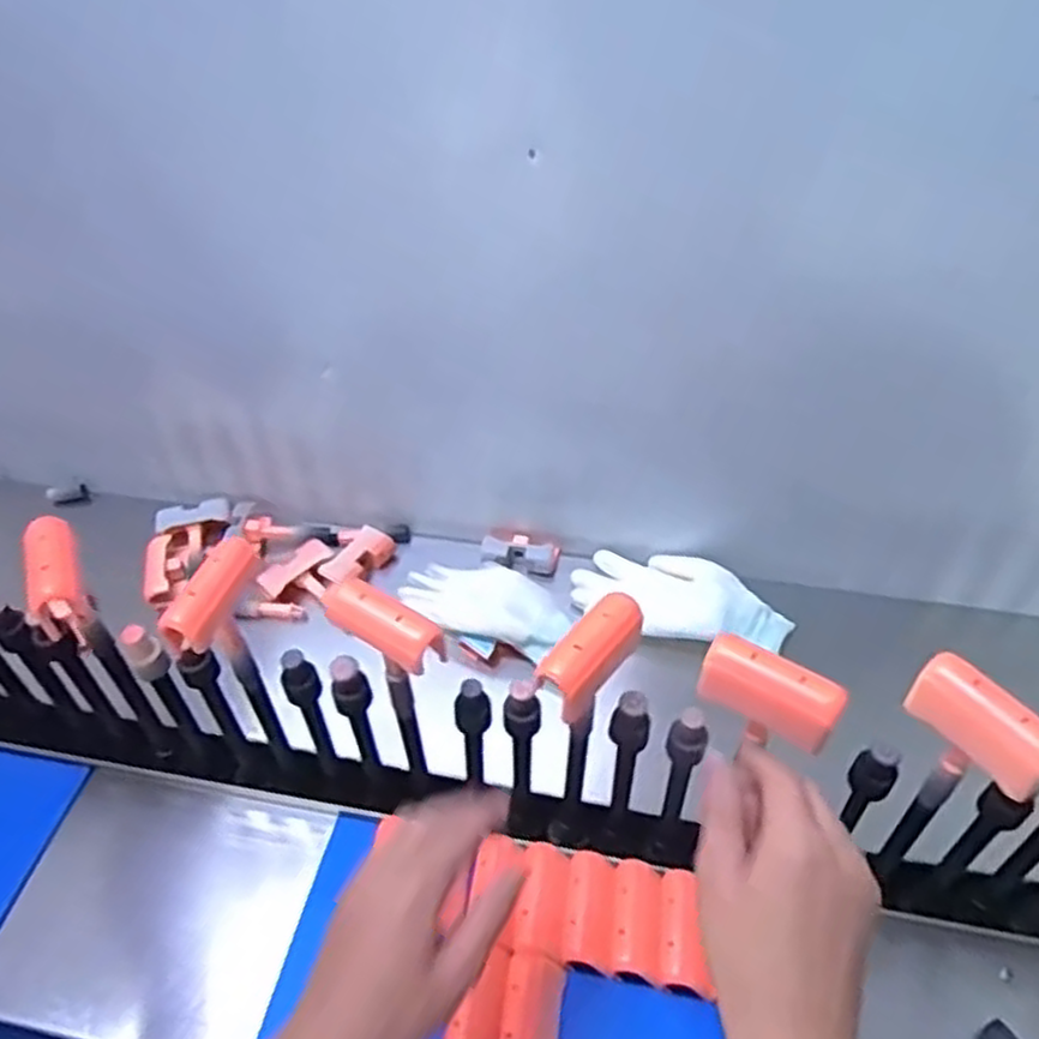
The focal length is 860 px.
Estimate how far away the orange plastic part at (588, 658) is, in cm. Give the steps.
Opposite edges: (635, 601), (558, 693)
Real size ≈ 7.1 cm
Size in pixels = √((635 - 558)² + (693 - 601)²) = 120 px
Distance = focal length · real size / size in pixels = 860 · 7.1 / 120 = 50.9 cm
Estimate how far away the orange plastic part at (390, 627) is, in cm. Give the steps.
Opposite edges: (330, 585), (444, 658)
Real size ≈ 8.2 cm
Size in pixels = √((444 - 330)² + (658 - 585)²) = 135 px
Distance = focal length · real size / size in pixels = 860 · 8.2 / 135 = 52.2 cm
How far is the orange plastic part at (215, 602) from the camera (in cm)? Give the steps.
Opposite edges: (246, 540), (171, 652)
Real size ≈ 8.5 cm
Size in pixels = √((246 - 171)² + (652 - 540)²) = 135 px
Distance = focal length · real size / size in pixels = 860 · 8.5 / 135 = 54.1 cm
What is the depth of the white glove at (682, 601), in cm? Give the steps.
Opposite edges: (570, 595), (793, 624)
Real size ≈ 21.4 cm
Size in pixels = √((793 - 570)² + (624 - 595)²) = 225 px
Distance = focal length · real size / size in pixels = 860 · 21.4 / 225 = 81.8 cm
